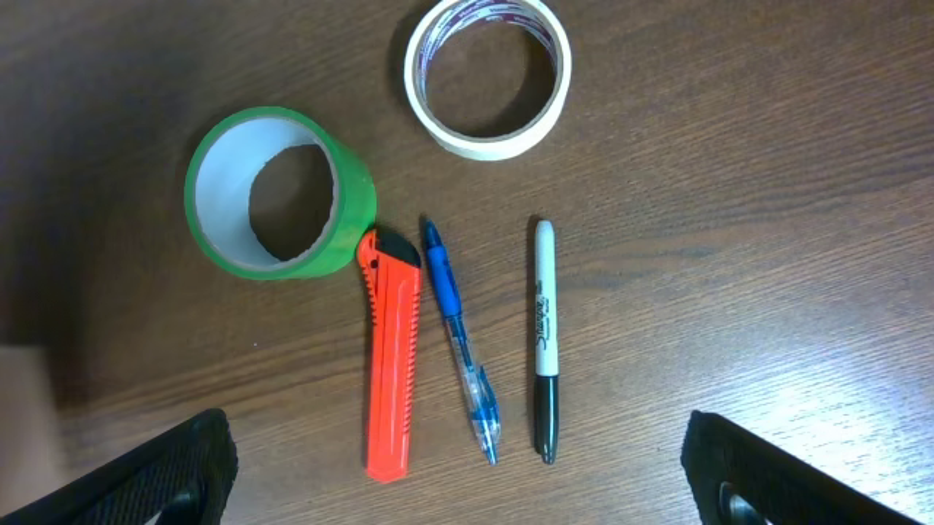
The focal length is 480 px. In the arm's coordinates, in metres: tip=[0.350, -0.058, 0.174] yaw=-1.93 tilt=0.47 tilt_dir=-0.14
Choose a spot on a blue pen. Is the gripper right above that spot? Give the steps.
Blue pen: pixel (477, 393)
Going straight down, the gripper lands at: (499, 329)
Error right in the image ≈ -0.012 m
Error up in the image ≈ -0.036 m
Image right, in the arm's axes = (cos(yaw), sin(yaw)) = (cos(-1.93), sin(-1.93)) = (-0.352, -0.936)
Image up, in the arm's axes = (-sin(yaw), cos(yaw)) = (0.936, -0.352)
Move = error right × image right + error up × image up = -0.012 × (-0.352, -0.936) + (-0.036) × (0.936, -0.352) = (-0.029, 0.024) m
New position = tip + move = (0.350, -0.058) + (-0.029, 0.024) = (0.321, -0.034) m
Distance to move = √((-0.029)² + 0.024²) = 0.038 m
Lined up (within 0.02 m)? 0.038 ≥ 0.02, so no
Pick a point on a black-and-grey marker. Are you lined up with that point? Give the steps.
Black-and-grey marker: pixel (546, 312)
Going straight down, the gripper lands at: (499, 329)
Error right in the image ≈ 0.027 m
Error up in the image ≈ 0.011 m
Image right, in the arm's axes = (cos(yaw), sin(yaw)) = (cos(-1.93), sin(-1.93)) = (-0.352, -0.936)
Image up, in the arm's axes = (-sin(yaw), cos(yaw)) = (0.936, -0.352)
Move = error right × image right + error up × image up = 0.027 × (-0.352, -0.936) + 0.011 × (0.936, -0.352) = (0.001, -0.029) m
New position = tip + move = (0.350, -0.058) + (0.001, -0.029) = (0.351, -0.087) m
Distance to move = √(0.001² + (-0.029)²) = 0.029 m
Lined up (within 0.02 m)? 0.029 ≥ 0.02, so no
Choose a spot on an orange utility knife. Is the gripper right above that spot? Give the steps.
Orange utility knife: pixel (387, 254)
Going straight down, the gripper lands at: (499, 329)
Error right in the image ≈ -0.063 m
Error up in the image ≈ 0.044 m
Image right, in the arm's axes = (cos(yaw), sin(yaw)) = (cos(-1.93), sin(-1.93)) = (-0.352, -0.936)
Image up, in the arm's axes = (-sin(yaw), cos(yaw)) = (0.936, -0.352)
Move = error right × image right + error up × image up = -0.063 × (-0.352, -0.936) + 0.044 × (0.936, -0.352) = (0.063, 0.043) m
New position = tip + move = (0.350, -0.058) + (0.063, 0.043) = (0.413, -0.015) m
Distance to move = √(0.063² + 0.043²) = 0.076 m
Lined up (within 0.02 m)? 0.076 ≥ 0.02, so no
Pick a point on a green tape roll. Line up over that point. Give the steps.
Green tape roll: pixel (264, 130)
Going straight down, the gripper lands at: (499, 329)
Error right in the image ≈ -0.127 m
Error up in the image ≈ 0.111 m
Image right, in the arm's axes = (cos(yaw), sin(yaw)) = (cos(-1.93), sin(-1.93)) = (-0.352, -0.936)
Image up, in the arm's axes = (-sin(yaw), cos(yaw)) = (0.936, -0.352)
Move = error right × image right + error up × image up = -0.127 × (-0.352, -0.936) + 0.111 × (0.936, -0.352) = (0.149, 0.080) m
New position = tip + move = (0.350, -0.058) + (0.149, 0.080) = (0.499, 0.022) m
Distance to move = √(0.149² + 0.080²) = 0.169 m
Lined up to begin with (within 0.02 m)? 0.169 ≥ 0.02, so no
